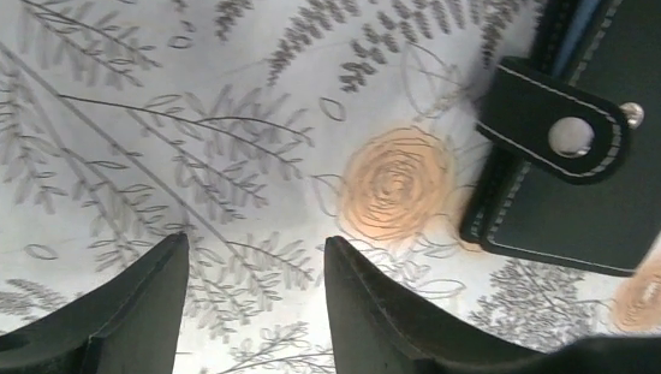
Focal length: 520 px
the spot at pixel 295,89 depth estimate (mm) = 141
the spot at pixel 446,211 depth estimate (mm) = 179
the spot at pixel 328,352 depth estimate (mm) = 186
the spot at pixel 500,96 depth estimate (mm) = 150
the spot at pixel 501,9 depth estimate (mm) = 155
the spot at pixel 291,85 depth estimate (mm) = 140
